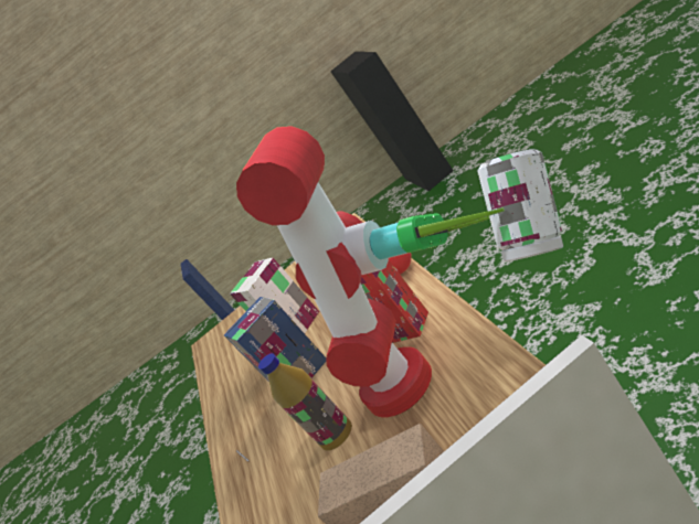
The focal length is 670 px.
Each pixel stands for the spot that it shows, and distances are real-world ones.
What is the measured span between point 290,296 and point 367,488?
62.5 centimetres

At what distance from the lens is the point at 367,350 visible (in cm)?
96.5

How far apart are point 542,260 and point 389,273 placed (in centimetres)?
171.9

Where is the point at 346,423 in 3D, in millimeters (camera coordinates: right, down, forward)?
(-5, 257, 1064)

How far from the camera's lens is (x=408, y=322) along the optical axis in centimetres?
113.4

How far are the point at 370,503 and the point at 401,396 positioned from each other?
0.207 meters

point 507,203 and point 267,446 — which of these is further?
point 267,446

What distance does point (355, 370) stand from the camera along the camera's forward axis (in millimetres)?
994

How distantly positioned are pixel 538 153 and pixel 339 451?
549 mm

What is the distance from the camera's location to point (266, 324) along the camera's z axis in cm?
120.2

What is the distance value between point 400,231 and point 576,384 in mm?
295

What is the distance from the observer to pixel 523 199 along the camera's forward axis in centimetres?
79.2

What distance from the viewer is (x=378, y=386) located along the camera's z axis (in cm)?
102.9

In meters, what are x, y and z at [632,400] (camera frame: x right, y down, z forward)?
(0.822, 0.405, 1.918)

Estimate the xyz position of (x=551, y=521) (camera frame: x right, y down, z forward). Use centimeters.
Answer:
(21.9, 28.2, 71.9)

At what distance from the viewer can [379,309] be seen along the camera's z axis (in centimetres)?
102.5

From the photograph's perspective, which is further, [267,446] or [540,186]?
[267,446]

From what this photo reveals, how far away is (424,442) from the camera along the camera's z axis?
83.5 centimetres

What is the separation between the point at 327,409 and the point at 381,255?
280 mm

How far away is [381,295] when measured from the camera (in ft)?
3.642
